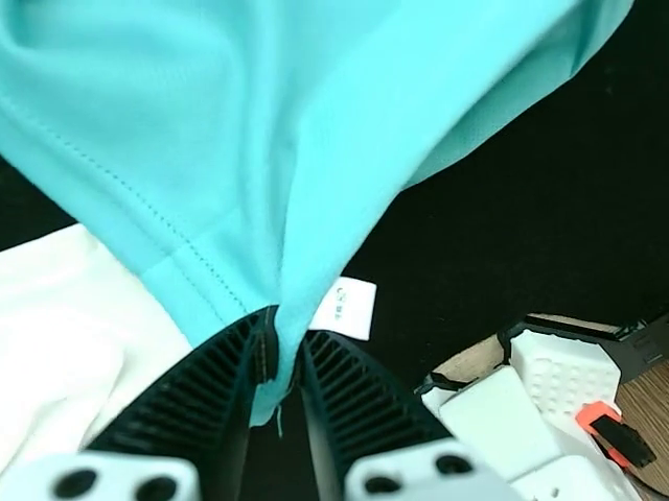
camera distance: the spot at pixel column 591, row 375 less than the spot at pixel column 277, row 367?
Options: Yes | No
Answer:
No
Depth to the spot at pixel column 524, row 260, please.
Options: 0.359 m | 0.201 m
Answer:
0.201 m
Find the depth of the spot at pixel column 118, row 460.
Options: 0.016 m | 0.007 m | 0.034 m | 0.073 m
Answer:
0.073 m
